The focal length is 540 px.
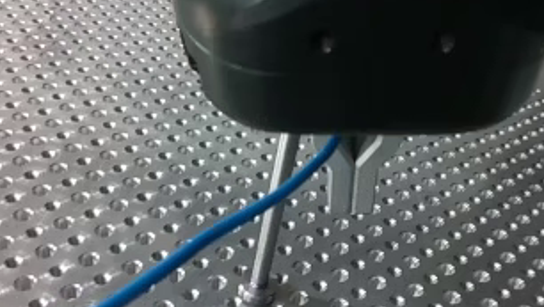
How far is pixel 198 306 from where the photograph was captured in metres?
0.25

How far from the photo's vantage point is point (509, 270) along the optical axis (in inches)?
11.71

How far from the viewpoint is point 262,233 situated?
0.23 meters

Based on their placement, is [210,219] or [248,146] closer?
[210,219]

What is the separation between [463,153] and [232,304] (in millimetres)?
226

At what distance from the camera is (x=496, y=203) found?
349 millimetres

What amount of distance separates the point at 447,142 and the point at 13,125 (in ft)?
0.97

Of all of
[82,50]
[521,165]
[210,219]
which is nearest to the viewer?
[210,219]

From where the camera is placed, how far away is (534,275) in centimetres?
29.9

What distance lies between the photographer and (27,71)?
386mm

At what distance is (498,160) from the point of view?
15.53 inches

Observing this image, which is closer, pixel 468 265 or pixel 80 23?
pixel 468 265

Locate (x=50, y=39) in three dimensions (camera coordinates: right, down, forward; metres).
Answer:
(-0.167, -0.086, 0.429)

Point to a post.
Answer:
[272, 217]

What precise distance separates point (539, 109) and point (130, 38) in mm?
363

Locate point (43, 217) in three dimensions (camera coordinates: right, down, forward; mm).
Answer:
(-113, 32, 277)

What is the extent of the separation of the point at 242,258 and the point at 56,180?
0.11 metres

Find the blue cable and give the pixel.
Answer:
[198, 238]

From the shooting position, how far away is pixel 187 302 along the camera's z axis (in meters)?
0.25
